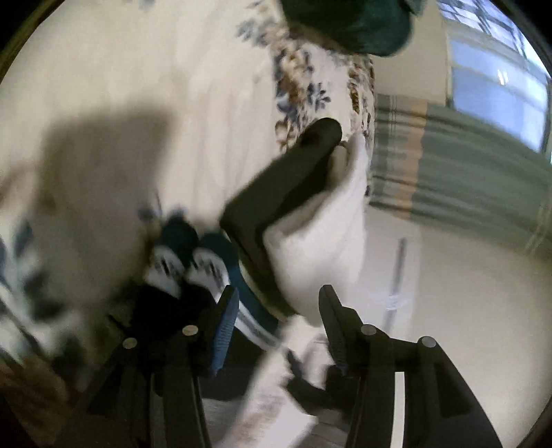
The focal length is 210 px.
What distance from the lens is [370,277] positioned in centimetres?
115.1

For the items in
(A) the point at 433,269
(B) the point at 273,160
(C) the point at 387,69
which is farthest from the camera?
(A) the point at 433,269

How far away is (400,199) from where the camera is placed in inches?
55.46

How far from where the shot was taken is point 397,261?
1.22m

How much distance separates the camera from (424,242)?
1.30 metres

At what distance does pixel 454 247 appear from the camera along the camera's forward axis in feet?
4.00

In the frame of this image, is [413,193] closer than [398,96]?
No

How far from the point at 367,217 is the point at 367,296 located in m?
0.61

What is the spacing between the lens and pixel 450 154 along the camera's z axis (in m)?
0.99

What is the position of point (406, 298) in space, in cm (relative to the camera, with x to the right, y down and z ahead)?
(74.7, 39.6, 105.9)

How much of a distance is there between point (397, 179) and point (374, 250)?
0.56 metres

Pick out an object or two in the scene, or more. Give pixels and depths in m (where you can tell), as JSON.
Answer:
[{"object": "window", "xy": [497, 86]}, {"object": "green curtain", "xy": [448, 165], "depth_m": 1.042}, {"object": "floral bedspread", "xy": [137, 103]}, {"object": "dark teal garment", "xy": [348, 24]}]

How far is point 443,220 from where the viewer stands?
129.7cm

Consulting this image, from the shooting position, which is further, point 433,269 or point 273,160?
point 433,269

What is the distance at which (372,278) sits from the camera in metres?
1.15

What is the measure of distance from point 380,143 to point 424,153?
1.053ft

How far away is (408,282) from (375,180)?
30.12 inches

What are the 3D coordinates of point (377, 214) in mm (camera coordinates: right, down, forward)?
(721, -131, 1469)
